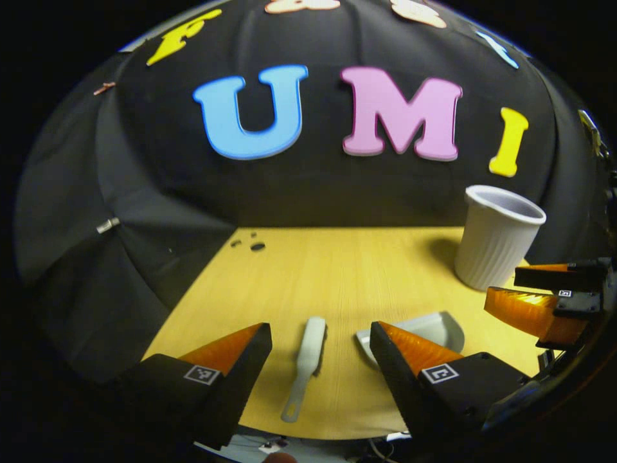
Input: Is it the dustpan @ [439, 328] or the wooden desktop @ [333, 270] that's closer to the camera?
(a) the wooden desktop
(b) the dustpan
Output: b
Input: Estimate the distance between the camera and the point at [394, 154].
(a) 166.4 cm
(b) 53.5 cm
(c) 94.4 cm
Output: b
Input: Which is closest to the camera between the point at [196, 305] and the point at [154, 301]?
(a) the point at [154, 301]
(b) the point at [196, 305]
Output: b
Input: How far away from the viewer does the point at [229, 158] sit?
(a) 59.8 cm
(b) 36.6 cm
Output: a
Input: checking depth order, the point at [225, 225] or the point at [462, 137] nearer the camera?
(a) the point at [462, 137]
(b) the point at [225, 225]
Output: a
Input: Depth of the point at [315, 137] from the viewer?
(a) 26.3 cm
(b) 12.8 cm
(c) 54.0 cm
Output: c
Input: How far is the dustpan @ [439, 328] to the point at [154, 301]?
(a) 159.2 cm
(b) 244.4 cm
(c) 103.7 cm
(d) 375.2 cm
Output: c
